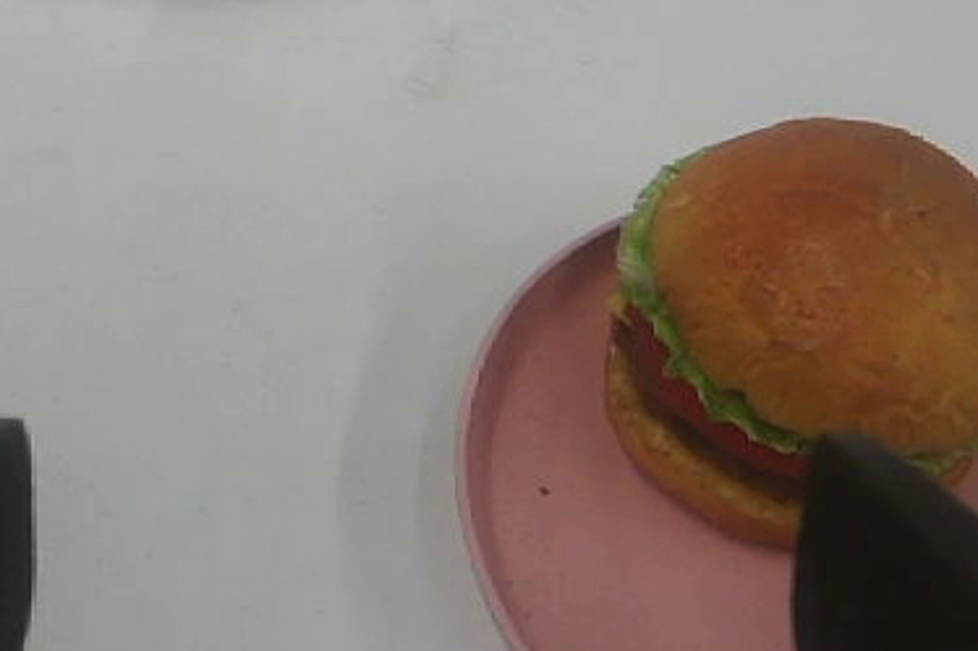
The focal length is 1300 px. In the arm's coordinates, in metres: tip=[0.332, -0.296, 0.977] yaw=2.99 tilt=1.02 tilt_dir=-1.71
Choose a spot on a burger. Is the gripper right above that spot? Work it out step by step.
Burger: at (835, 288)
Spot straight below the gripper: below the image
Gap right in the image ≈ 0.101 m
Gap up in the image ≈ 0.125 m
Image right, in the arm's axes = (cos(yaw), sin(yaw)) = (cos(2.99), sin(2.99)) = (-0.989, 0.151)
Image up, in the arm's axes = (-sin(yaw), cos(yaw)) = (-0.151, -0.989)
Move = gap right × image right + gap up × image up = 0.101 × (-0.989, 0.151) + 0.125 × (-0.151, -0.989) = (-0.119, -0.108) m
Target = tip + move = (0.332, -0.296) + (-0.119, -0.108) = (0.213, -0.404) m
Length of the move = √((-0.119)² + (-0.108)²) = 0.161 m
Lined up (within 0.02 m)? 0.161 ≥ 0.02, so no
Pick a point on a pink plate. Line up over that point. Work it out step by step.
Pink plate: at (639, 592)
Spot straight below the gripper: below the image
Gap right in the image ≈ 0.061 m
Gap up in the image ≈ 0.080 m
Image right, in the arm's axes = (cos(yaw), sin(yaw)) = (cos(2.99), sin(2.99)) = (-0.989, 0.151)
Image up, in the arm's axes = (-sin(yaw), cos(yaw)) = (-0.151, -0.989)
Move = gap right × image right + gap up × image up = 0.061 × (-0.989, 0.151) + 0.080 × (-0.151, -0.989) = (-0.072, -0.070) m
Target = tip + move = (0.332, -0.296) + (-0.072, -0.070) = (0.260, -0.366) m
Length of the move = √((-0.072)² + (-0.070)²) = 0.100 m
Lined up before moving (within 0.02 m)? 0.100 ≥ 0.02, so no
